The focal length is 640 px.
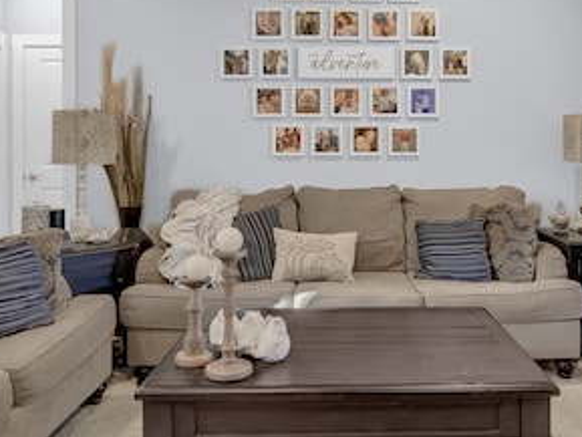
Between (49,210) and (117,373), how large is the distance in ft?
3.32

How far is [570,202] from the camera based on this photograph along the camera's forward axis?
422 centimetres

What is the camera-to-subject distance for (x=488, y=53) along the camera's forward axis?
4.14 metres

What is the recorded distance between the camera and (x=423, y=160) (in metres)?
4.23

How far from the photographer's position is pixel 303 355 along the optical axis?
7.39 feet

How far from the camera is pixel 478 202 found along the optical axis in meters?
3.93

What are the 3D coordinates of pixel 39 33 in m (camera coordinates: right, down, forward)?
(-2.07, -1.55, 5.46)

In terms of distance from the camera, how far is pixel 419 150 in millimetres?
4226

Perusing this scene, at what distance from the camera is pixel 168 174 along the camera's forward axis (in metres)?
4.35

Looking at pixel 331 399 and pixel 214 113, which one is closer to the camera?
pixel 331 399

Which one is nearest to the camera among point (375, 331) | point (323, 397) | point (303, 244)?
point (323, 397)

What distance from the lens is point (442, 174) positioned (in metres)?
4.24

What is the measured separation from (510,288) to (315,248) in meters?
1.08

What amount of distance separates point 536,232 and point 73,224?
273 centimetres

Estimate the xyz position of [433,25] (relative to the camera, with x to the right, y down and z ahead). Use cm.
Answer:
(95, -129, 412)

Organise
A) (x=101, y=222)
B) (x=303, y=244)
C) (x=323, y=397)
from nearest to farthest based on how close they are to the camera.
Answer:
(x=323, y=397) < (x=303, y=244) < (x=101, y=222)

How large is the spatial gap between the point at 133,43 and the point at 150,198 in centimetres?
103

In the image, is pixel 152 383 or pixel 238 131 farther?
pixel 238 131

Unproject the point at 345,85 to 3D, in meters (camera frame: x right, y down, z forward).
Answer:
(0.37, -0.89, 4.20)

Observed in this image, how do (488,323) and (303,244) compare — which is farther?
(303,244)

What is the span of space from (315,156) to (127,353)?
1.67 m

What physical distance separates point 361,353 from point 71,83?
2.95 m

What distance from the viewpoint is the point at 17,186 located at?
5664 mm
